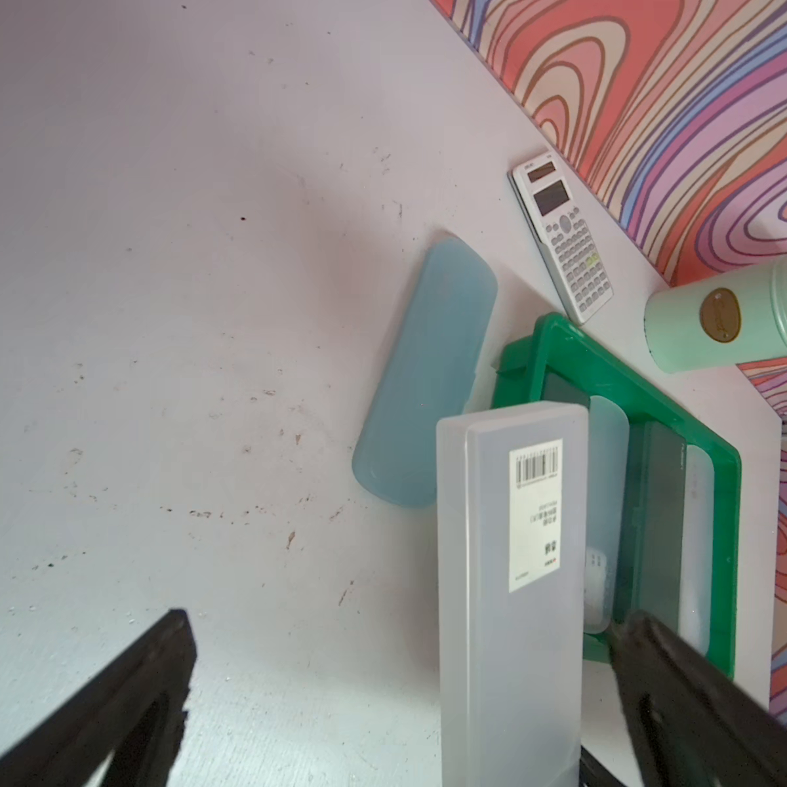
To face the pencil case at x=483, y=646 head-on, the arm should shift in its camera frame down.
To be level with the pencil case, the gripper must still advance 2.3 inches.
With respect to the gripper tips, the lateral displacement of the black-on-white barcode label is 2.4 inches right.
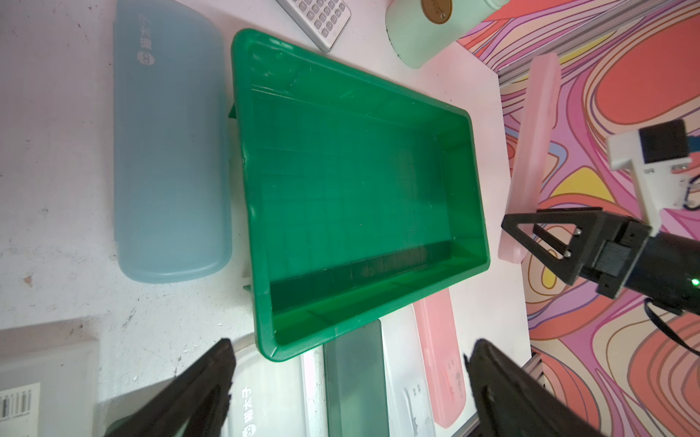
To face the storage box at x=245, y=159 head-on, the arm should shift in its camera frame up.
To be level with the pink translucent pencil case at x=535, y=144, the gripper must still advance 8.2 inches.
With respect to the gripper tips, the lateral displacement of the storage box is 3.1 inches left.
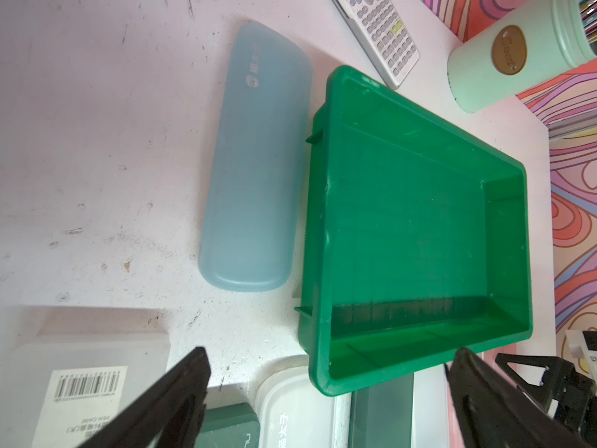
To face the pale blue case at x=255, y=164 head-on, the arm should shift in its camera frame up.
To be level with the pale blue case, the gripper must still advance 5.6 inches.
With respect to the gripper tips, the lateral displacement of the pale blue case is 2.4 inches left.
